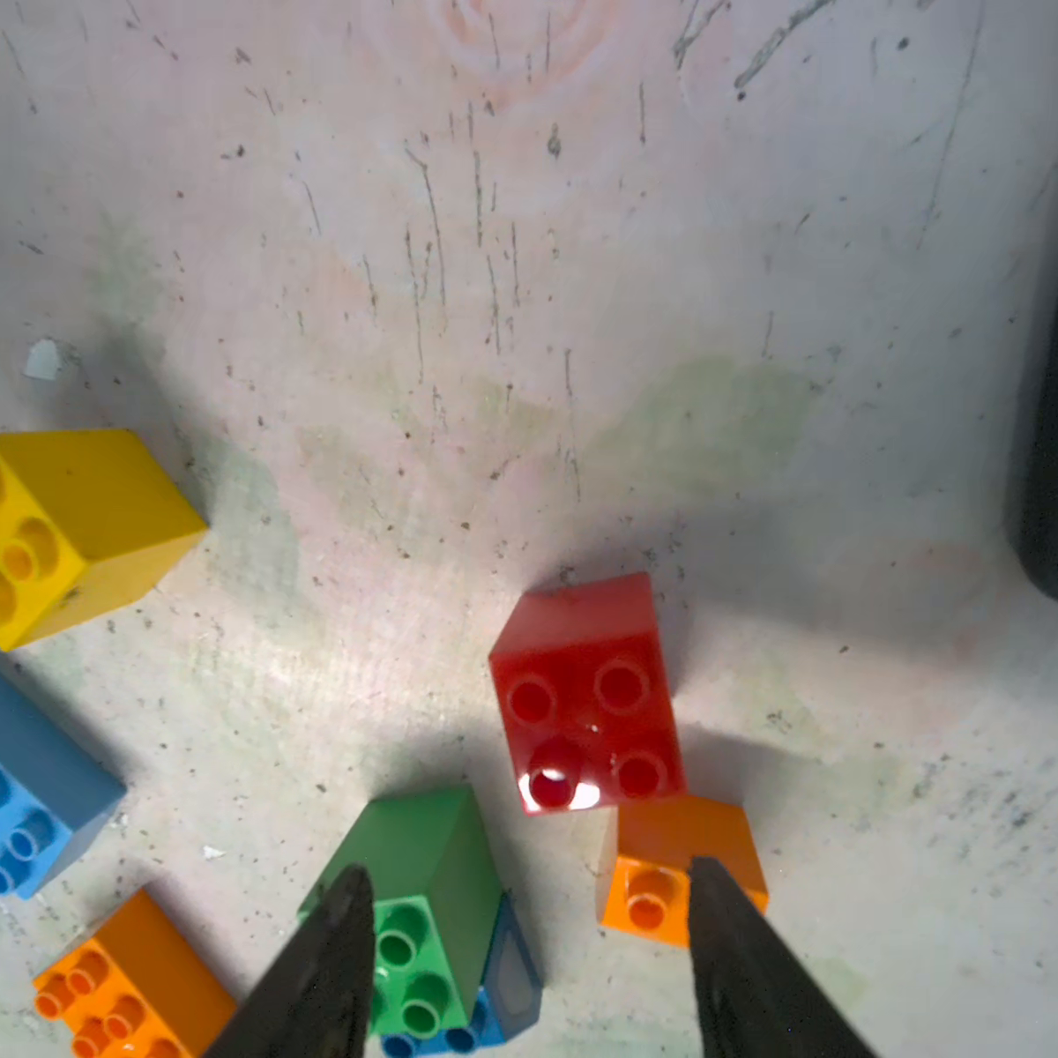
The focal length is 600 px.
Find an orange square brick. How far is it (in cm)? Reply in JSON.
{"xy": [669, 878], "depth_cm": 12.7}
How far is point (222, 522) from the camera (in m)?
0.161
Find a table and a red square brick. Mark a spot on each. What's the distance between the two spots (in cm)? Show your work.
Table: at (486, 321), depth ≈ 13.9 cm
Red square brick: at (586, 697), depth ≈ 11.1 cm
Difference across the image ≈ 7.8 cm
Depth difference = 13.9 - 11.1 = 2.8 cm
Straight-line distance = √(difference across the image² + depth difference²) = √(7.8² + 2.8²) = 8.3 cm
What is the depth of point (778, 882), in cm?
15.2
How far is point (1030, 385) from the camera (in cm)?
12.3
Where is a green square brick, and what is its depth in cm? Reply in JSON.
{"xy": [429, 908], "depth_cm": 12.0}
